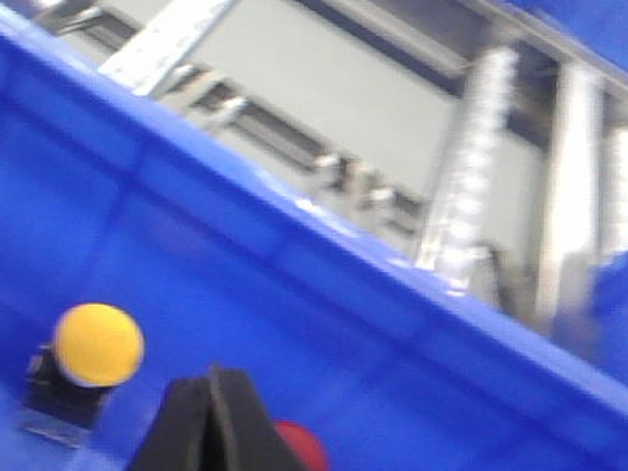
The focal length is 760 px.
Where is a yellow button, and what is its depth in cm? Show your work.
Location: (97, 338)
Edge pixels: (55, 345), (143, 345)
Apparent span = 143 - 55 = 88 px
True span ≈ 3.8 cm
Depth = focal length · true span / apparent span = 760 · 3.8 / 88 = 32.8 cm
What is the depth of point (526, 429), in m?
0.317
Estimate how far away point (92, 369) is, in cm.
31.4
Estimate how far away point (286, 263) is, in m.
0.310
